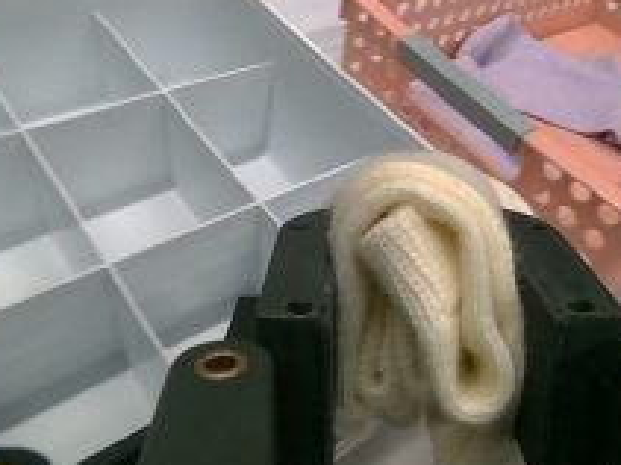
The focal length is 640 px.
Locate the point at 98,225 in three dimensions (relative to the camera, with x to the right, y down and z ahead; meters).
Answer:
(-0.098, -0.004, 0.305)

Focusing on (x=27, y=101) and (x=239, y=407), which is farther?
(x=27, y=101)

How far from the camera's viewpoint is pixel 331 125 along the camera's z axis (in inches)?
11.63

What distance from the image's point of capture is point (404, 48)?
29.7 centimetres

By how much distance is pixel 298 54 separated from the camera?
298 mm

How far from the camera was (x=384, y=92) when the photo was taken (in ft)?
1.132

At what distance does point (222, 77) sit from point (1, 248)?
0.124m

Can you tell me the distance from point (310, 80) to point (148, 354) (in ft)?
0.484

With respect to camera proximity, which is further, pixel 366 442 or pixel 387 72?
pixel 387 72

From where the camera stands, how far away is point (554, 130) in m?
0.400

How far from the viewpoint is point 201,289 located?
263 mm

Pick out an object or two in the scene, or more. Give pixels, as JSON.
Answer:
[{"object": "folded cream sock", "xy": [428, 316]}]

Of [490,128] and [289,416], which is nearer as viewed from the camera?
[289,416]

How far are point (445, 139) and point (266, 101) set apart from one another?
0.093m

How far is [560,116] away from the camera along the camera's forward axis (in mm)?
406

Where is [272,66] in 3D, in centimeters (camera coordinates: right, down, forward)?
(-1.8, -8.2, 31.6)

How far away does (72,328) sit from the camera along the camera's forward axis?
0.231 m
